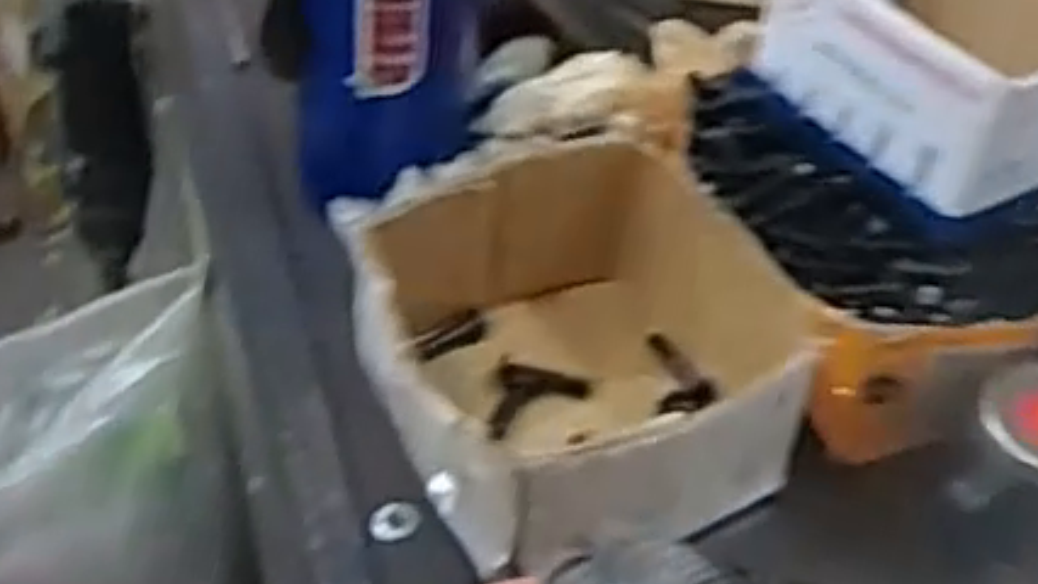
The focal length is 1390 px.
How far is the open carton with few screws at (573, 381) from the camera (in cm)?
52.5
